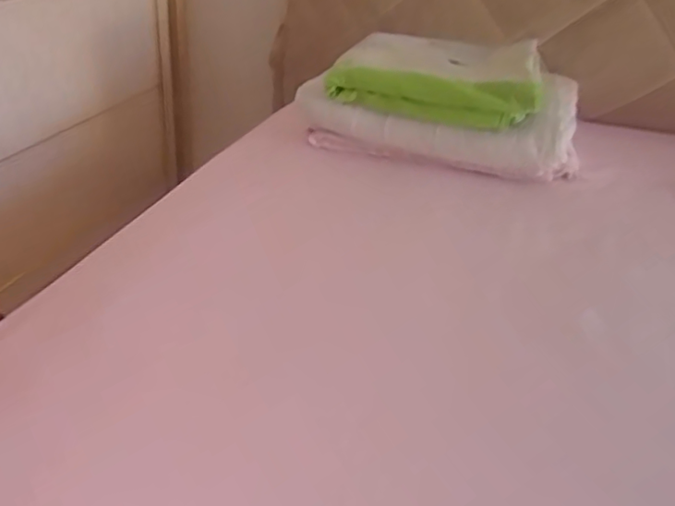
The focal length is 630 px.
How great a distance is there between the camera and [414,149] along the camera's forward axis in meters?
0.901

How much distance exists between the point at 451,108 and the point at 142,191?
82.2cm

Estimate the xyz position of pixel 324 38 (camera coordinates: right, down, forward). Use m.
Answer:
(-0.025, -0.409, 1.204)

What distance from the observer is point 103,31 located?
1.240 metres

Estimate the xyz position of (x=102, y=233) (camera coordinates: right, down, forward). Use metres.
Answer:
(-0.521, -0.044, 1.371)

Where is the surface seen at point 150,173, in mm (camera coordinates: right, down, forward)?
(-430, -183, 1428)

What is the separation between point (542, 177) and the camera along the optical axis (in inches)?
34.89

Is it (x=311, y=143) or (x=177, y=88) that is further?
(x=177, y=88)

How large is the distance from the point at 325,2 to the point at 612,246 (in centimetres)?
73.7

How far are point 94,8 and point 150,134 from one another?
0.304 metres

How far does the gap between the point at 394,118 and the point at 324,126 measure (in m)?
0.104

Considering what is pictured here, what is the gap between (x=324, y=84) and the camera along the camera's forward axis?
910 millimetres

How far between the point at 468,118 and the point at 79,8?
797 millimetres

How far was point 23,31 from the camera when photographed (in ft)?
3.561

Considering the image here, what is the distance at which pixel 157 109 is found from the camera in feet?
4.687

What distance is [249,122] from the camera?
1.381 metres

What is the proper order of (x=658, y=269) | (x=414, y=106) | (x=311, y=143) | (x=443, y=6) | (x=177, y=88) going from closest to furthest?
(x=658, y=269), (x=414, y=106), (x=311, y=143), (x=443, y=6), (x=177, y=88)

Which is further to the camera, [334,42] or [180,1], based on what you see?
[180,1]

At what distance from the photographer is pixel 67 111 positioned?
119.0 centimetres

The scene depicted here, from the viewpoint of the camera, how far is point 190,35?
4.760 feet

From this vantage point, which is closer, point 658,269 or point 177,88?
point 658,269

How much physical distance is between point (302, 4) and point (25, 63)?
0.523 m

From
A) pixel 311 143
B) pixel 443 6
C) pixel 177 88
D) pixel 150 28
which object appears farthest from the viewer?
pixel 177 88
